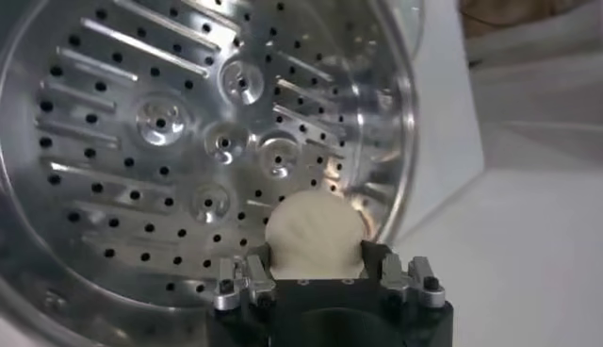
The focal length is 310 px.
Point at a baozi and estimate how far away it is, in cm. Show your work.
Position in the image: (314, 234)
Edges: (265, 234), (365, 233)
Size in the image = sqrt((365 - 265)**2 + (234 - 233)**2) = 100 px
Physical size ~ 7.5 cm
Depth = focal length * physical size / size in the image = 310 * 7.5 / 100 = 23.2 cm
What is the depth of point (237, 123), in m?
0.258
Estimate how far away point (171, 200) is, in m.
0.247
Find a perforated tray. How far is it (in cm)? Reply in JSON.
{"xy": [180, 141], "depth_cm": 23.9}
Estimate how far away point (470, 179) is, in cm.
67.0
